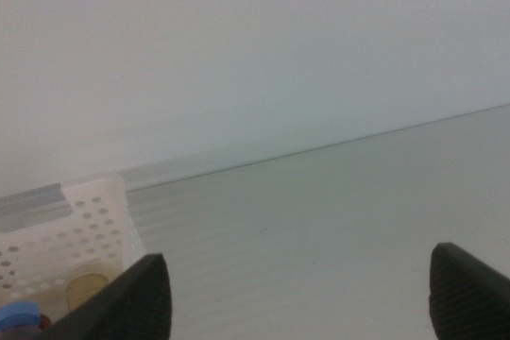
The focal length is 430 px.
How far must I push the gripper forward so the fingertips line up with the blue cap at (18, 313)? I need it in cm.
23.5 centimetres in the pointing direction.
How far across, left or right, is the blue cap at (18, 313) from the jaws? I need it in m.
Around 0.264 metres to the left.
